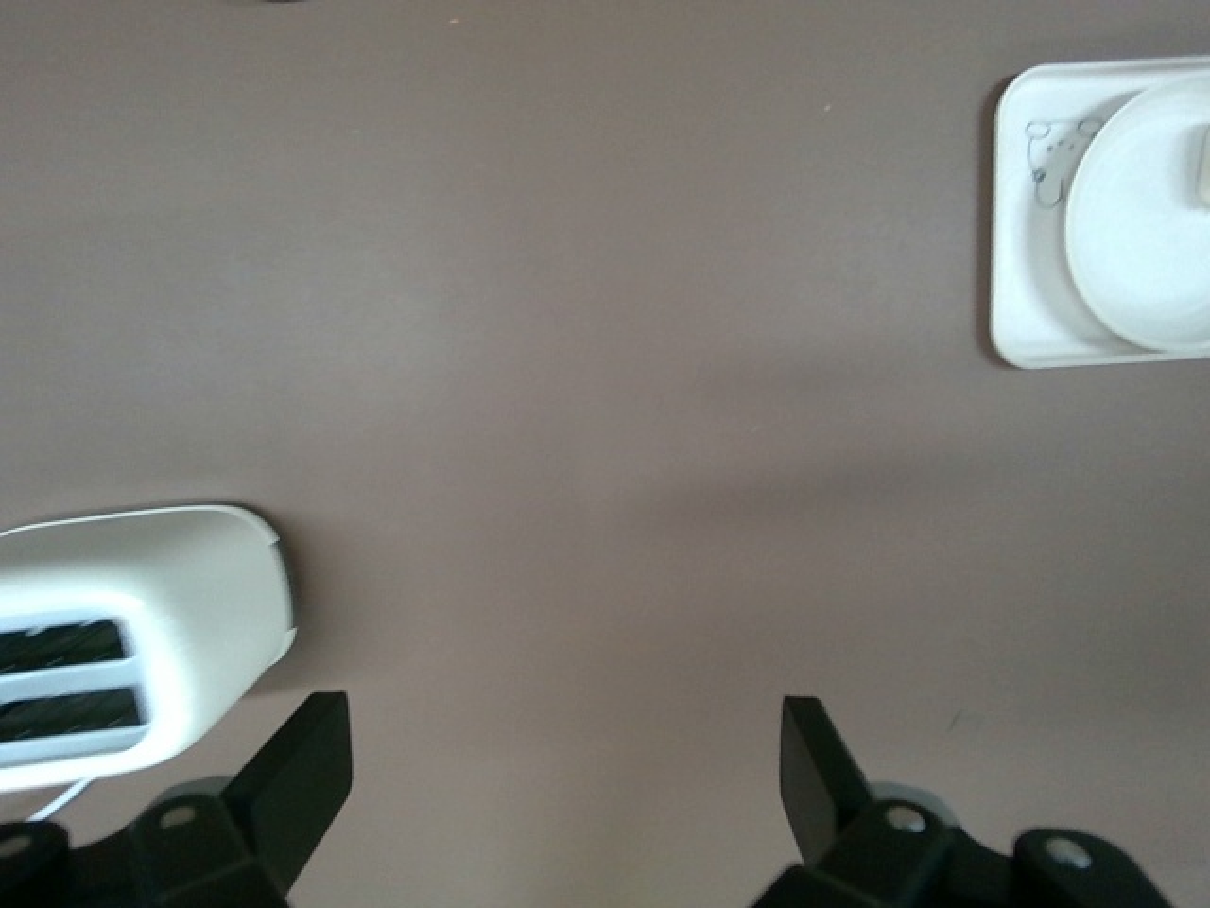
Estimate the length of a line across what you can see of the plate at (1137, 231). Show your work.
Physical size: about 18.4 cm
Edges: (1137, 95), (1137, 343)
Apparent size = 343 - 95 = 248 px
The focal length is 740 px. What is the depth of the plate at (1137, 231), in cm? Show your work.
Depth = focal length * physical size / apparent size = 740 * 18.4 / 248 = 54.9 cm
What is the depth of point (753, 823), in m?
0.635
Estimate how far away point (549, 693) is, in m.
0.604
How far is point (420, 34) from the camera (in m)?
0.518
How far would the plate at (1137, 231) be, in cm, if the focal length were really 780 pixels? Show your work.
Depth = focal length * physical size / apparent size = 780 * 18.4 / 248 = 57.9 cm
